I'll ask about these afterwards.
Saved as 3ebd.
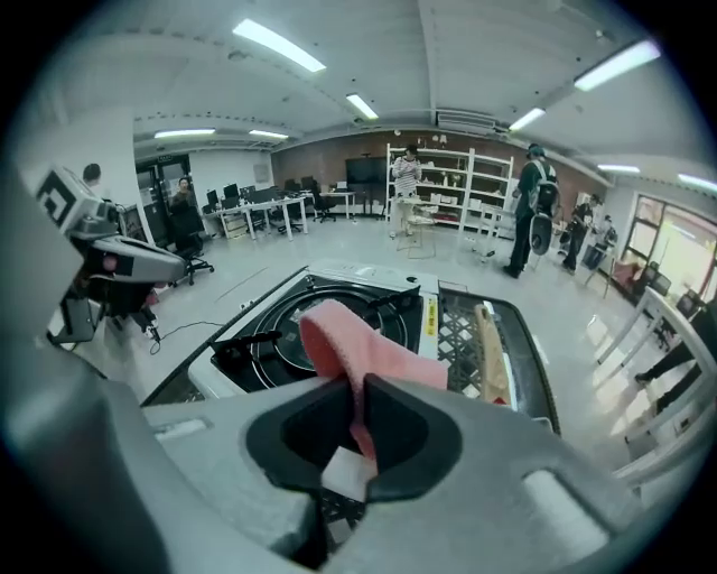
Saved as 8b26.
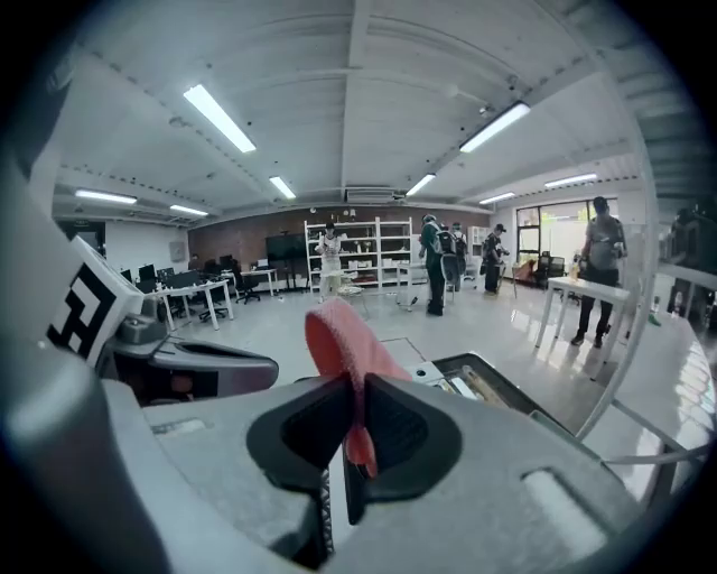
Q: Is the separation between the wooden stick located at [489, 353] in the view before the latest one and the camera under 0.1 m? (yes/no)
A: no
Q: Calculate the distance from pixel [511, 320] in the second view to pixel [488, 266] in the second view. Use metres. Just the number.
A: 1.78
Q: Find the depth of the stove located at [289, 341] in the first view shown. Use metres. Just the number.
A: 0.19
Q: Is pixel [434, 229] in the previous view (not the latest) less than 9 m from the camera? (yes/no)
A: yes
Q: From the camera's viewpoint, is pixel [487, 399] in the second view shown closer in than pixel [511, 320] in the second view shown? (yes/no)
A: yes
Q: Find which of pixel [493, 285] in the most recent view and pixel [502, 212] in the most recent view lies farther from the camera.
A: pixel [502, 212] in the most recent view
